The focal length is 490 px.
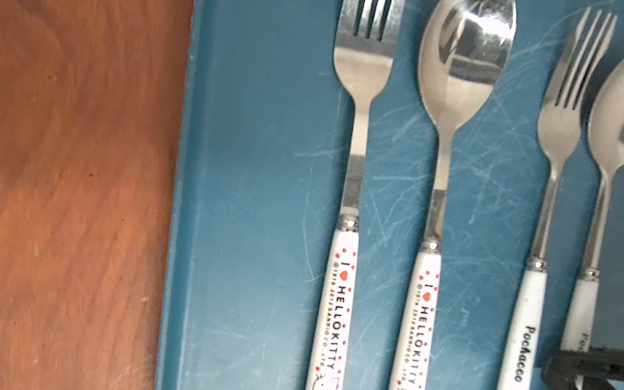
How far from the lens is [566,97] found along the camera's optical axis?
216 millimetres

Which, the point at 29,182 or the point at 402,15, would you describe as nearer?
the point at 29,182

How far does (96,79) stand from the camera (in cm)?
17.1

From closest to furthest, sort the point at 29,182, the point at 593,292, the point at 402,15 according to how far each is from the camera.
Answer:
the point at 29,182, the point at 402,15, the point at 593,292

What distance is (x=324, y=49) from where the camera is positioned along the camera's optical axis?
188 millimetres

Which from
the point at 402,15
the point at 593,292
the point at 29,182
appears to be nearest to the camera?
the point at 29,182

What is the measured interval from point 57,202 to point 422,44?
0.460 ft

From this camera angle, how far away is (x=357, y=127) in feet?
0.614

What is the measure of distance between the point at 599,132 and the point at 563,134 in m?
0.015

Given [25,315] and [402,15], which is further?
[402,15]

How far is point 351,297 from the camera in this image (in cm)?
19.2

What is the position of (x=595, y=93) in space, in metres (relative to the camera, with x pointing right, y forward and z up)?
(0.124, 0.223, 0.040)

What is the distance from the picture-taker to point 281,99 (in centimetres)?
18.5

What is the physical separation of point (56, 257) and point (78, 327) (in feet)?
0.083

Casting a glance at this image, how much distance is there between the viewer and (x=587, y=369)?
0.683 feet

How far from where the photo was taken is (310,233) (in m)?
0.193

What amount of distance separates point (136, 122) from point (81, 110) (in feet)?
0.058

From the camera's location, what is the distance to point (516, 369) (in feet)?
0.708

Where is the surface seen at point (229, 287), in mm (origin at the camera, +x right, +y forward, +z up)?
(-32, 186, -34)

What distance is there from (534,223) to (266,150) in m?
0.126

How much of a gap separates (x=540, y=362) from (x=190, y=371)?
0.552 ft

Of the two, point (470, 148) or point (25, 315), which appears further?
point (470, 148)

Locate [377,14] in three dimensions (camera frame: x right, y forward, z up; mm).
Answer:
(24, 187, 59)
